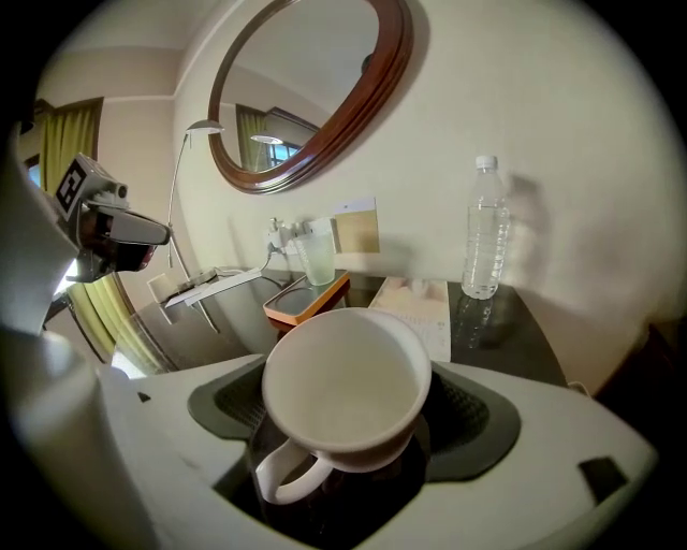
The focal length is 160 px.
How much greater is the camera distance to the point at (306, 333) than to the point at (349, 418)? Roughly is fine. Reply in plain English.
Subtracting the depth of the point at (349, 418) from that of the point at (306, 333) gives 3 cm.

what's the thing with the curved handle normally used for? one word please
drinking

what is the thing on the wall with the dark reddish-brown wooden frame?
a mirror

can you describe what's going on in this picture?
a white mug is close to the camera, held at or just in front of a gripper, with a dark glossy desk behind it. on the desk there's a clear plastic bottle, a translucent cup, an orange-edged tray-like item and some papers. a wood-framed mirror hangs on the pale wall, with a lamp and yellow-green curtains off to the left.

